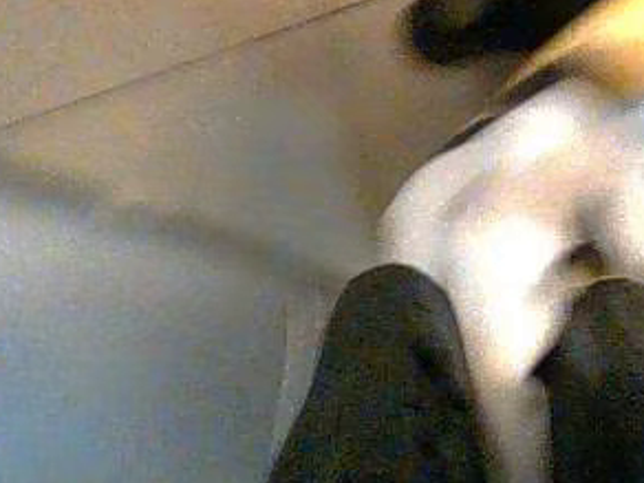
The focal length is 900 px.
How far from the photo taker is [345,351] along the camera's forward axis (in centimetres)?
7.9

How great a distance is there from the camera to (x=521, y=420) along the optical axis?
0.084 metres

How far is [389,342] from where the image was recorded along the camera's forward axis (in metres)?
0.079

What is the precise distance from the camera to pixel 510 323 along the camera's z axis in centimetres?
8.7

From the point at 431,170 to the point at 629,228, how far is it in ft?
0.078

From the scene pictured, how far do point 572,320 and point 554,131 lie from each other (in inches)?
0.91

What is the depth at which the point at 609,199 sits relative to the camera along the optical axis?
9.8cm

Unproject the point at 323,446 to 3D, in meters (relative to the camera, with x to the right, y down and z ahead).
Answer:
(0.000, 0.016, 0.069)

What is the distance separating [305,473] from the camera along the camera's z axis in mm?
68

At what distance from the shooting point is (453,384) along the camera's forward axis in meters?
0.078

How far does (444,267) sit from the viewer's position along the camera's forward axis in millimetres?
92

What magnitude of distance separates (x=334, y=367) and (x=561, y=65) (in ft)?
0.152

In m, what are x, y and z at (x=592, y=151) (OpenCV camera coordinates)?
(0.031, -0.010, 0.098)

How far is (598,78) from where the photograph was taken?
0.324 ft

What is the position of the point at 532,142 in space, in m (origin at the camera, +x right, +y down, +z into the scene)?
(0.024, -0.011, 0.097)
